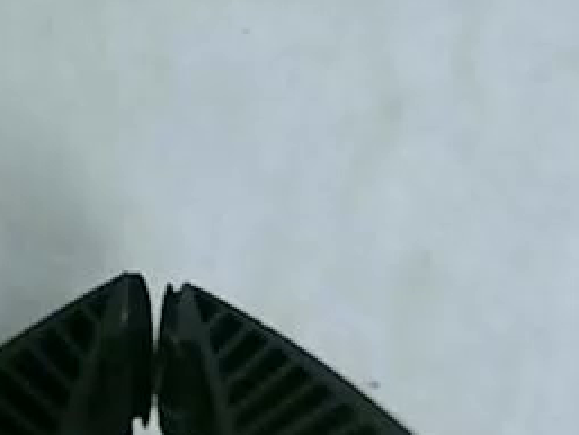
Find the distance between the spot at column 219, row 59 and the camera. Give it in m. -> 0.154 m
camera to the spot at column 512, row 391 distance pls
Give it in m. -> 0.177 m
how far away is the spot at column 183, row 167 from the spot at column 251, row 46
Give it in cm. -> 2.1 cm
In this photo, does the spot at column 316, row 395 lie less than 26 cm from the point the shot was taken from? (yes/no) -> Yes
